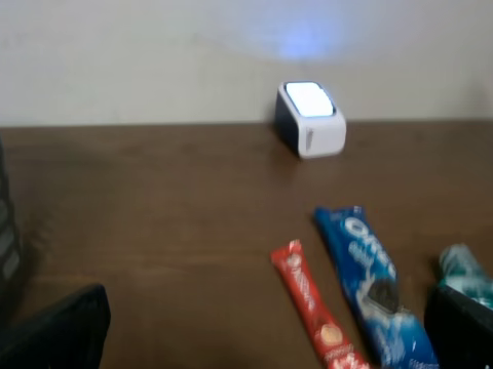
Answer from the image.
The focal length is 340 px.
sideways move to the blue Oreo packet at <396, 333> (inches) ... right by 4.0
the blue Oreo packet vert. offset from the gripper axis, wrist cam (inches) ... down by 5.6
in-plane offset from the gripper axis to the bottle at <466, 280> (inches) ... right by 7.1, down by 5.3
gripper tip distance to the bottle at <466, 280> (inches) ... 10.8
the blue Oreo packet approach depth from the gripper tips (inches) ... 4.3
